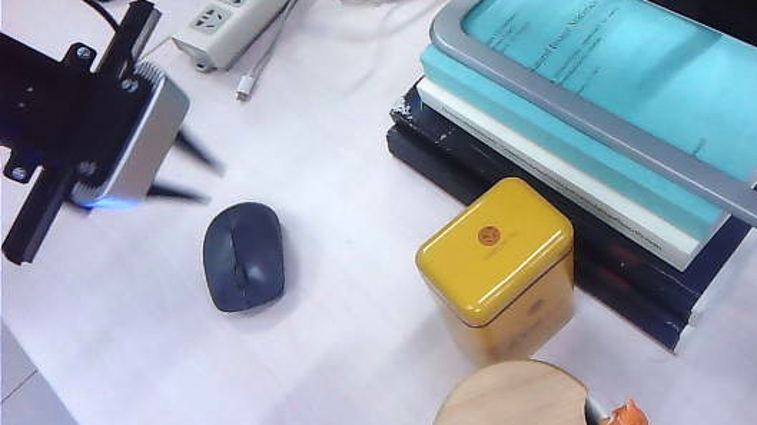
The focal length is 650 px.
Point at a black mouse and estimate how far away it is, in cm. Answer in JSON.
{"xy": [243, 243], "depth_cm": 51.9}
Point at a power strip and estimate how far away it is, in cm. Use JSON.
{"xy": [226, 25], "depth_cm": 64.7}
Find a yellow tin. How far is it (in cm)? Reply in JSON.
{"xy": [497, 265], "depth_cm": 36.6}
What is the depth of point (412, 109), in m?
0.543
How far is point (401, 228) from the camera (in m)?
0.544
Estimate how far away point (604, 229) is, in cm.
46.2
